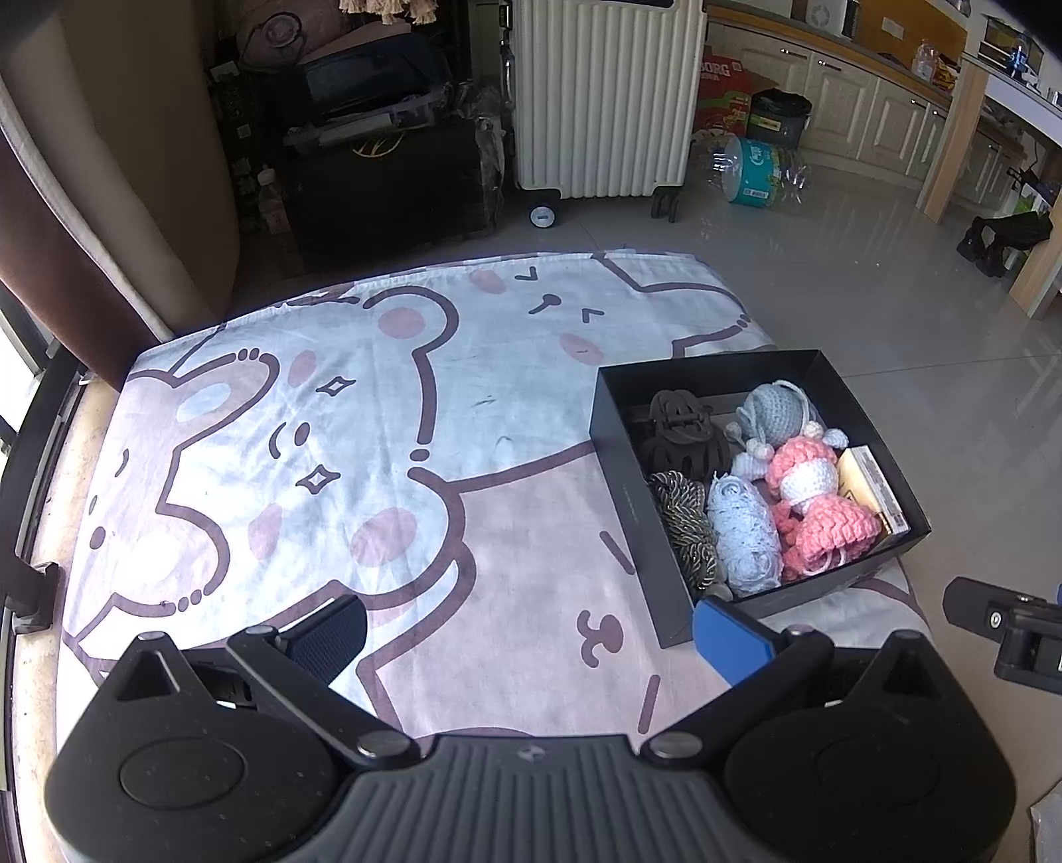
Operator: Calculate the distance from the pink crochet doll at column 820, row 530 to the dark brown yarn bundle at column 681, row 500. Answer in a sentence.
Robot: From the pink crochet doll at column 820, row 530 to the dark brown yarn bundle at column 681, row 500 it is 9.6 centimetres.
